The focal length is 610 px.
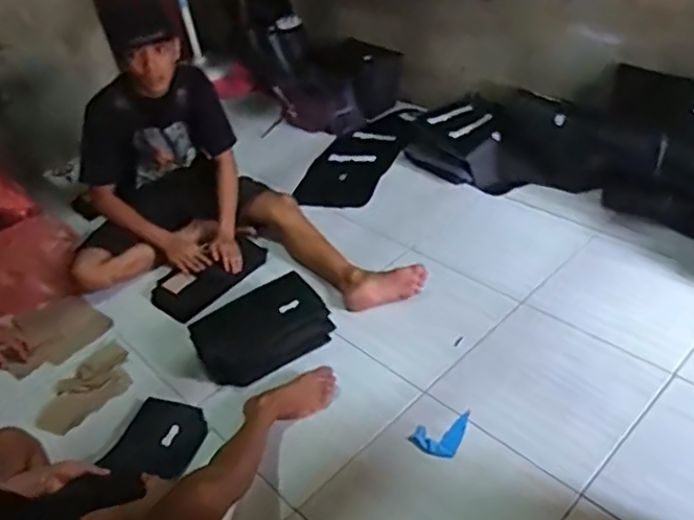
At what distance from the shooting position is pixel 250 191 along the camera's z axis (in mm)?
1963

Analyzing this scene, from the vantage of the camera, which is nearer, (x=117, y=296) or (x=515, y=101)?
(x=117, y=296)

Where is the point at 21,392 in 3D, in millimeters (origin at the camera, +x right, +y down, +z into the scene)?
(-828, 336, 1556)

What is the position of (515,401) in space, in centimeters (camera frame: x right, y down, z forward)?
(37.6, 31.5, 136.4)

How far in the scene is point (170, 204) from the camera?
190.2cm

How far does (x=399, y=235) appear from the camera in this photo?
196.1cm

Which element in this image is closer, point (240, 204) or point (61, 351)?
point (61, 351)

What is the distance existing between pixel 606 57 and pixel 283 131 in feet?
3.82

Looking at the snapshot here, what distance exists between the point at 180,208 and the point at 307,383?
803 millimetres

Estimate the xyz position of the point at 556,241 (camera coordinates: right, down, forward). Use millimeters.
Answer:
(600, -52, 1754)

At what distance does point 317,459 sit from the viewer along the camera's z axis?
4.272 feet

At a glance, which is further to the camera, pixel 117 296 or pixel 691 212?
pixel 117 296

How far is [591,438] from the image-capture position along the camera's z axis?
4.112 ft

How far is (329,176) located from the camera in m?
2.19

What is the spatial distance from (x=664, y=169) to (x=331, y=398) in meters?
1.07

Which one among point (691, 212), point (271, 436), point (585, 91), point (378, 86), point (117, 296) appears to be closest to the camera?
point (271, 436)

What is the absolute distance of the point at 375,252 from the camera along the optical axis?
195.0 centimetres

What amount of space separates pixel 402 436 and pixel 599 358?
0.50m

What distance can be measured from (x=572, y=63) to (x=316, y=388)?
1.31 meters

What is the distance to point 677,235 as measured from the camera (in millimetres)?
1602

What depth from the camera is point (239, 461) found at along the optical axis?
3.436 feet

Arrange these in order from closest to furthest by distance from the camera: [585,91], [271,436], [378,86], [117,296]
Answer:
1. [271,436]
2. [117,296]
3. [585,91]
4. [378,86]

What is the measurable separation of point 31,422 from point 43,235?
700 mm
